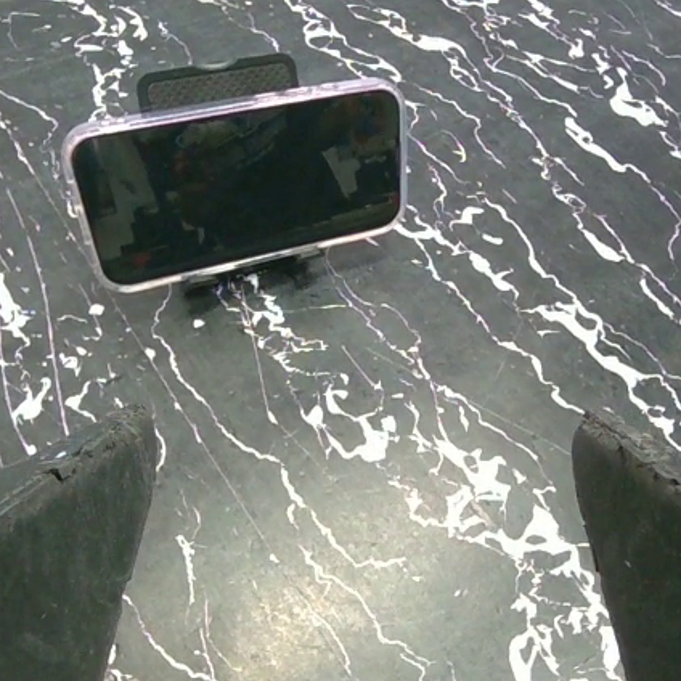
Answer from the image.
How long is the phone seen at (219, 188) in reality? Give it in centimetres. 14.9 centimetres
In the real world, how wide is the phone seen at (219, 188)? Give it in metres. 0.076 metres
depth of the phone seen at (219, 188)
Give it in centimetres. 30.5 centimetres
